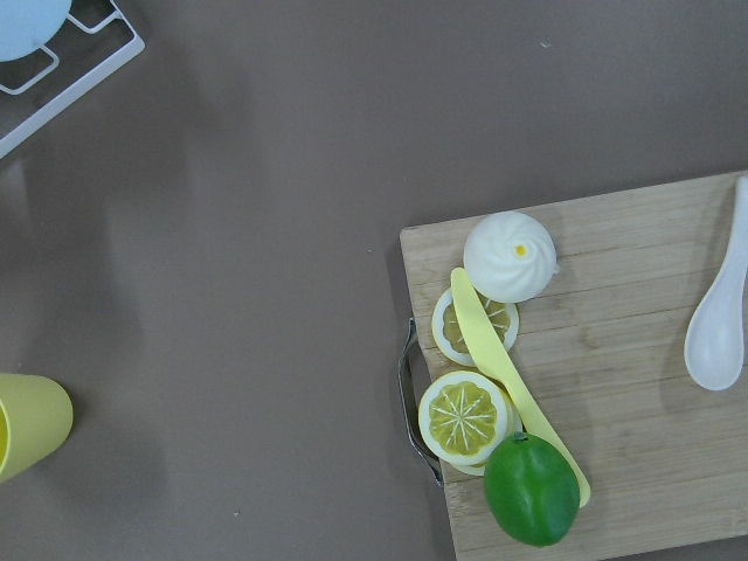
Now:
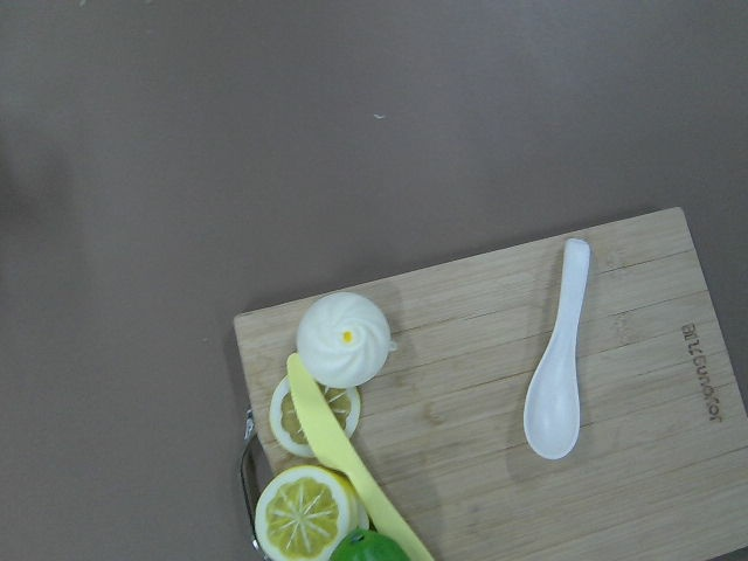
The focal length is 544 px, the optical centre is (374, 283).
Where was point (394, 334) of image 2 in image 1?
[558, 257]
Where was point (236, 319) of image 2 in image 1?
[402, 232]
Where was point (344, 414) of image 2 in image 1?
[502, 329]
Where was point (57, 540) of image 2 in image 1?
[232, 419]
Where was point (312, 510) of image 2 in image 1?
[472, 412]
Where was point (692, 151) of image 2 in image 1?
out of view
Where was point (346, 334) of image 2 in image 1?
[519, 248]
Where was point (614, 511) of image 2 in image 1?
out of view
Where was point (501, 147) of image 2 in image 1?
[673, 83]
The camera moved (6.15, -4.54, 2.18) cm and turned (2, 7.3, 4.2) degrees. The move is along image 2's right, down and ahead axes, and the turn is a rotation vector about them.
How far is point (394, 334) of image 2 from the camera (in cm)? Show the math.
Same point in image 1: (558, 257)
Lens distortion: small
Corrected for the turn = (558, 257) rotated by (-2, -7.3, -4.2) degrees = (482, 266)
Parallax in x = 482 - 394 = 88 px
Pixels from centre = 482 - 374 = 108 px
Depth = (focal length * move right - pixels from centre * move ahead) / parallax = (544 * 6.15 - 108 * 2.18) / 88 = (3345.6 - 235.44) / 88 = 3110.16 / 88 = 35.3 cm
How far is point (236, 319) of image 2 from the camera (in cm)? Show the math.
Same point in image 1: (402, 232)
Lens distortion: small
Corrected for the turn = (402, 232) rotated by (-2, -7.3, -4.2) degrees = (330, 252)
Parallax in x = 330 - 236 = 94 px
Pixels from centre = 330 - 374 = -44 px
Depth = (focal length * move right - pixels from centre * move ahead) / parallax = (544 * 6.15 - (-44) * 2.18) / 94 = (3345.6 - (-95.92)) / 94 = 3441.52 / 94 = 36.6 cm
